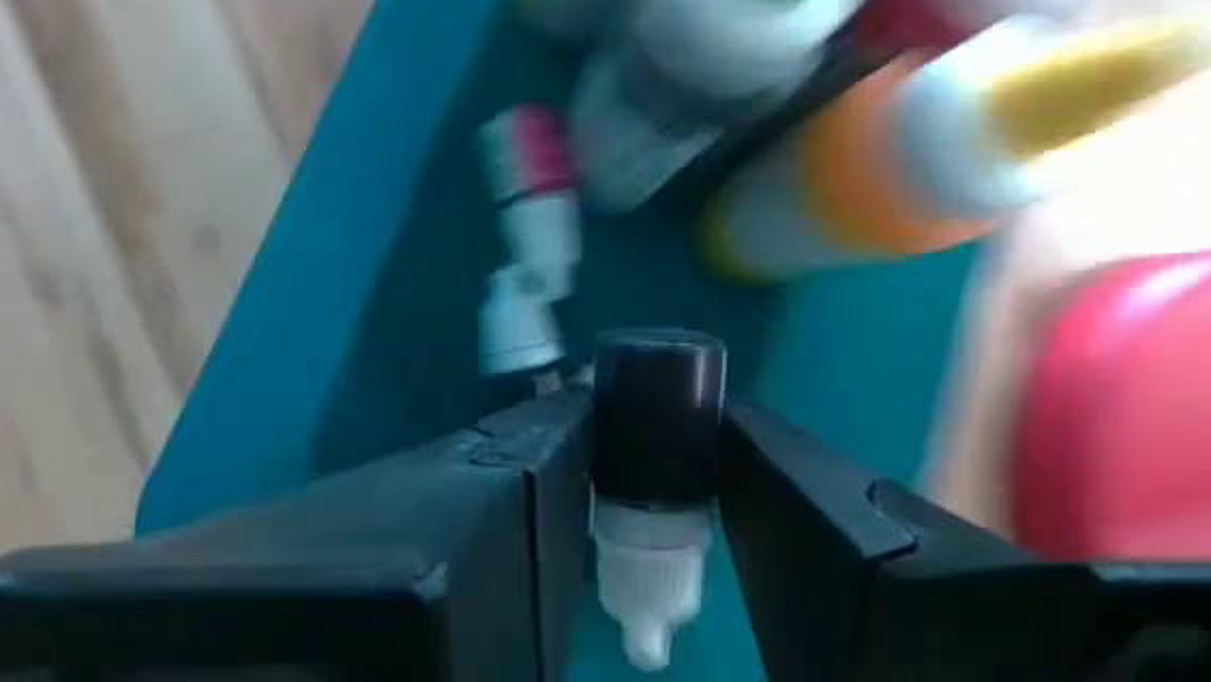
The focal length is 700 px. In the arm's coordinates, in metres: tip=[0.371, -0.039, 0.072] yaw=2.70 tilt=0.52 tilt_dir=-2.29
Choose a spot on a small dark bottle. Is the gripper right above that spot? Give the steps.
Small dark bottle: at (656, 414)
Spot straight below the gripper: (661, 414)
Offset right in the picture ~ -0.005 m
Offset up in the picture ~ 0.001 m
Picture right, in the arm's axes = (cos(yaw), sin(yaw)) = (cos(2.70), sin(2.70)) = (-0.904, 0.427)
Picture up, in the arm's axes = (-sin(yaw), cos(yaw)) = (-0.427, -0.904)
Move = offset right * picture right + offset up * picture up = -0.005 * (-0.904, 0.427) + 0.001 * (-0.427, -0.904) = (0.004, -0.003) m
New position = tip + move = (0.371, -0.039) + (0.004, -0.003) = (0.375, -0.042) m
Length of the move = sqrt(0.004**2 + (-0.003)**2) = 0.005 m
Lined up (within 0.02 m)? 0.005 < 0.02, so yes
